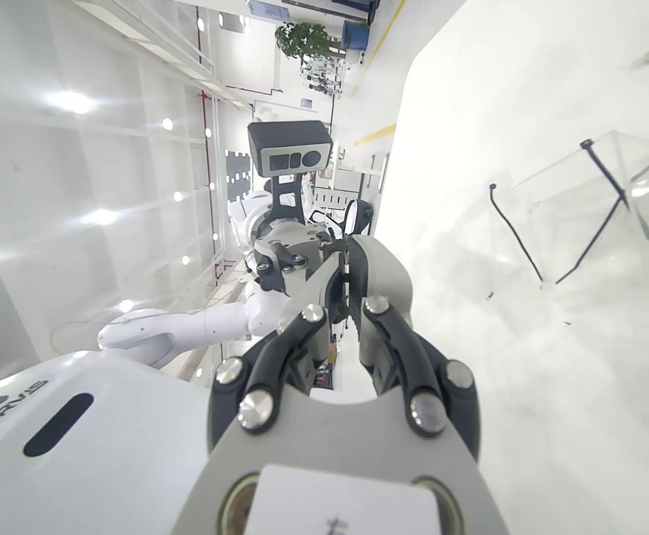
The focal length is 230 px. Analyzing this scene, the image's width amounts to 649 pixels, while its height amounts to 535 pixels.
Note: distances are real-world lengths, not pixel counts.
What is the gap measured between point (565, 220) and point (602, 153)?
0.051 metres

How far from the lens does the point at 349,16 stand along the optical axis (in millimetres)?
3877

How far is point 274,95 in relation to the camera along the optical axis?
240.59 inches

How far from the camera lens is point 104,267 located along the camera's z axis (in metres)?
4.054

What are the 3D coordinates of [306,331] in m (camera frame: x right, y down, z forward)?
(-0.014, 0.030, 0.084)

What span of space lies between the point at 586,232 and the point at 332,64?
6371 mm

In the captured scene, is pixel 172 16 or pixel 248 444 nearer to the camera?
pixel 248 444

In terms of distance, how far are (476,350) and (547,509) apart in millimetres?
120

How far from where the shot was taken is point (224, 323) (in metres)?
0.449

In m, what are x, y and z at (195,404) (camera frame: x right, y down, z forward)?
(-0.226, 0.233, 0.343)

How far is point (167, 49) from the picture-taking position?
427.7 cm

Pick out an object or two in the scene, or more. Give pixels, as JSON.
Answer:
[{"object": "zip tie", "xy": [346, 275]}]

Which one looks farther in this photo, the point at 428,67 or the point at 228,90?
the point at 228,90

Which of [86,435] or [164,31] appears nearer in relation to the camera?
[86,435]

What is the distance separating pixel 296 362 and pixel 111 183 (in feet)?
19.490

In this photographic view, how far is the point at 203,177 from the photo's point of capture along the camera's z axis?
20.389 ft

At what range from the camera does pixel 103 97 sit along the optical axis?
3.873 m

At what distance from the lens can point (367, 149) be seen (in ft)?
12.034
